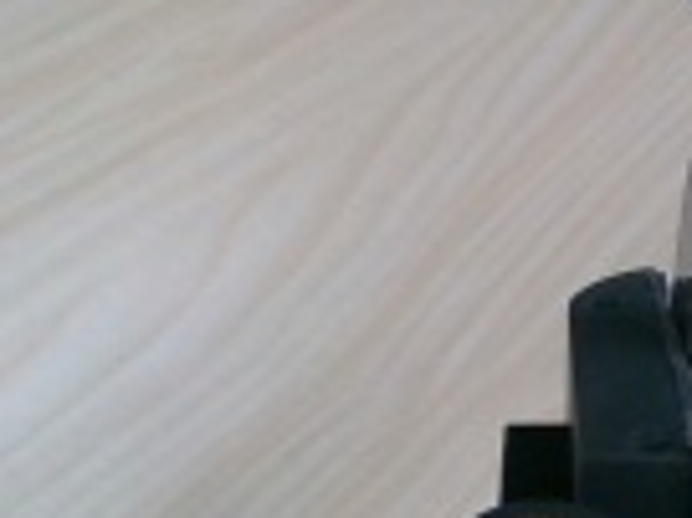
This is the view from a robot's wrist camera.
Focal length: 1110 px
From where this photo was taken, how far away is pixel <525, 264> (inches)? Digits only.
13.7

Relative to the camera, is pixel <284, 315> nearer than pixel <617, 371>?
No.

Please compute the straight-line distance between pixel <294, 264> and pixel <89, 28>. (Unit: inches) Digits only.
4.1

I'd like to know the distance between pixel <38, 166> and pixel <361, 443>. (Unit: inches) Digits only.
4.6

Report the depth value at pixel <89, 28>. (Unit: inches) Digits only.
14.4

How far is pixel <294, 264> from where the picture was taken (inches)? Digits only.
12.8

6 inches — is pixel <38, 166> closer than that to the camera?
No.

Report the depth value at pixel <361, 443>. (Unit: inches) Digits only.
11.5

